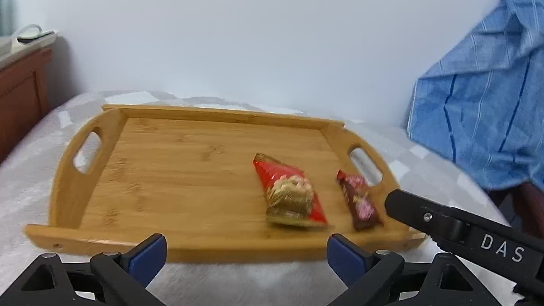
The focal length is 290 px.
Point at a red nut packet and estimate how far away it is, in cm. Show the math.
Location: (290, 200)
Opposite edges: (264, 196), (311, 185)
Apparent span = √((311 − 264)² + (196 − 185)²) = 48 px
Real span ≈ 4.4 cm
Depth = focal length × real span / apparent span = 290 × 4.4 / 48 = 26.6 cm
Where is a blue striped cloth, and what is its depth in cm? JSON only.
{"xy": [486, 110], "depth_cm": 53.2}
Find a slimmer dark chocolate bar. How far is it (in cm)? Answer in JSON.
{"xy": [358, 200], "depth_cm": 28.3}
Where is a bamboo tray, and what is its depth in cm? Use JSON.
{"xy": [181, 171], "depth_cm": 30.9}
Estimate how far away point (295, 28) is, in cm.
50.7
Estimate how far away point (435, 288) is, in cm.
6.4
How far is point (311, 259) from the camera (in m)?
0.239
